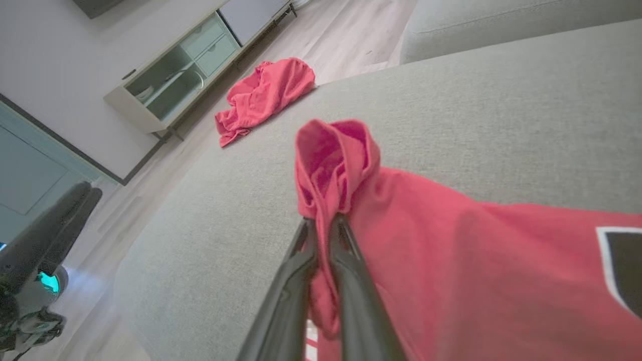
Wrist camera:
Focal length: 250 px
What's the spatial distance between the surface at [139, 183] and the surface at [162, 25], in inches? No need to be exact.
about 52 in

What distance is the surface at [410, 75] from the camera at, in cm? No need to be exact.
about 32 cm

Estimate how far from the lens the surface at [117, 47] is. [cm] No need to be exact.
about 175 cm

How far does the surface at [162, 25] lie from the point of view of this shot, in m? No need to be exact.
about 1.97 m

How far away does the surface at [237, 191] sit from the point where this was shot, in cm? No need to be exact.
about 34 cm

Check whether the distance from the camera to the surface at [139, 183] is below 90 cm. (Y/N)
N

